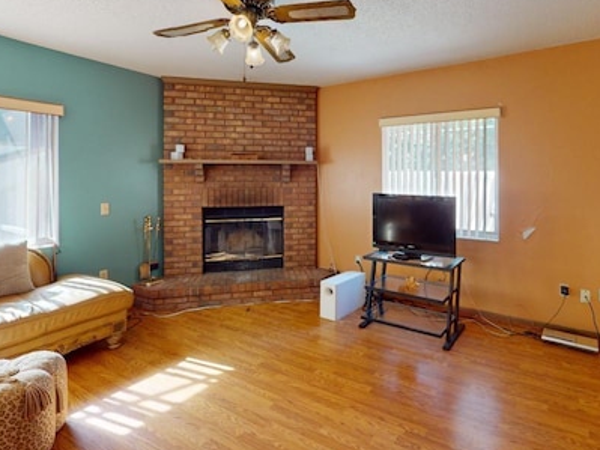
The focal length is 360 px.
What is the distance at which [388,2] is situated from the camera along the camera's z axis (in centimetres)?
223

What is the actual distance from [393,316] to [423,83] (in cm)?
239

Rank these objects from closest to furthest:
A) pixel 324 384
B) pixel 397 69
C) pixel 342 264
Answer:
pixel 324 384 → pixel 397 69 → pixel 342 264

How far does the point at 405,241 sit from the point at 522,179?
119 cm

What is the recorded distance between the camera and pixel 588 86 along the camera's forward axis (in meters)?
2.63

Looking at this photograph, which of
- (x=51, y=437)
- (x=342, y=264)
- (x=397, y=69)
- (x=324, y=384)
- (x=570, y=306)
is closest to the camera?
(x=51, y=437)

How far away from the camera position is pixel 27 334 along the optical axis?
103 inches

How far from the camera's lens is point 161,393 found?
7.95ft

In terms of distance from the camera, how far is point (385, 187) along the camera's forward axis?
391 cm

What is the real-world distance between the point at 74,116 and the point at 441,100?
356cm

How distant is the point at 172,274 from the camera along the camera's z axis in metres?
4.36

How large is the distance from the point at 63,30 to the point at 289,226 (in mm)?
2753

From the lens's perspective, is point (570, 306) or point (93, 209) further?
point (93, 209)

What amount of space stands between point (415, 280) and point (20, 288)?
10.8ft

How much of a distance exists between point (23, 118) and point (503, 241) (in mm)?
4426

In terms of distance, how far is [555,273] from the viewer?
290 cm

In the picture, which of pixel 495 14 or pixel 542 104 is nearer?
pixel 495 14

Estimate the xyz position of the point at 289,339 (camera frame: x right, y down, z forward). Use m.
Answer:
(-0.06, 0.96, 3.10)

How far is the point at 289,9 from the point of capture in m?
1.86

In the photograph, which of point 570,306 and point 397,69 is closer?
point 570,306

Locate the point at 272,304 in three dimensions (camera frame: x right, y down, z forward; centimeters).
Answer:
(-25, 85, 397)

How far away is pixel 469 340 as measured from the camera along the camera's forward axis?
2.89m

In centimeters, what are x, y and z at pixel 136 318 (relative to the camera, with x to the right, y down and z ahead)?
(-154, 89, 374)
